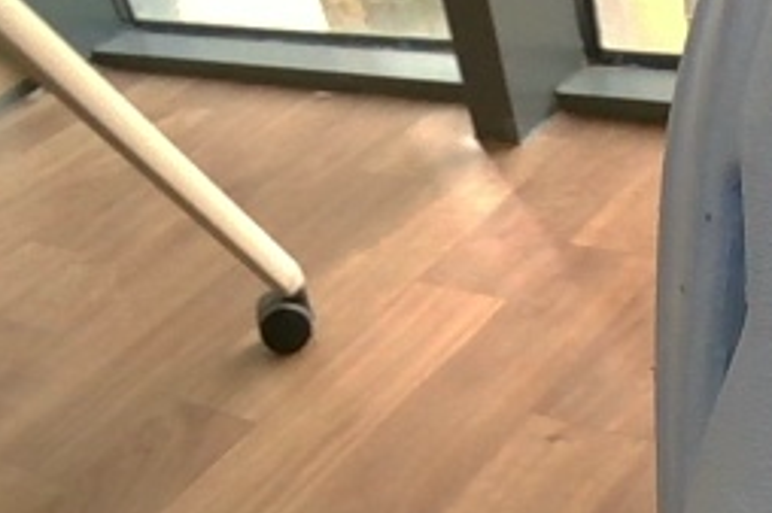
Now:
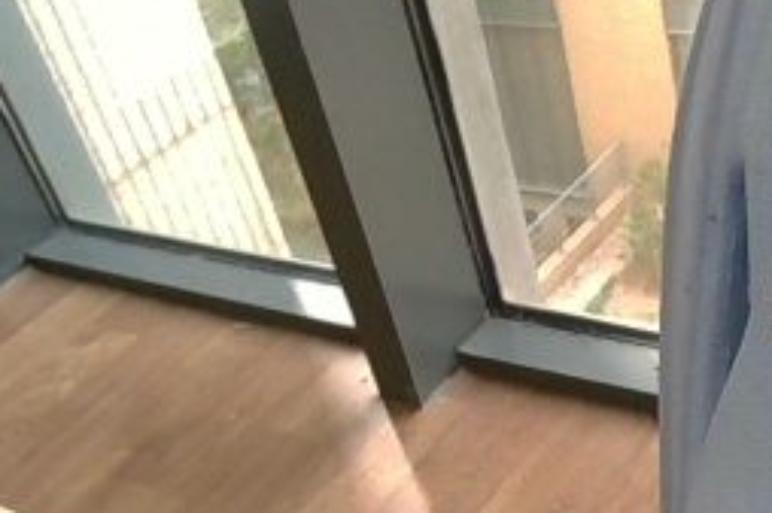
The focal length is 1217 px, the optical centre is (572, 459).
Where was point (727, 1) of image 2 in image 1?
on the gripper
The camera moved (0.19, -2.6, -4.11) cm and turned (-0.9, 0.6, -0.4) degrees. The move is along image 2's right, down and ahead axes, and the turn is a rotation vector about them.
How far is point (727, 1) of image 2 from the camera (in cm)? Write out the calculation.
Same point in image 1: it moves with the camera, so can't triangulate
Depth: about 12.1 cm
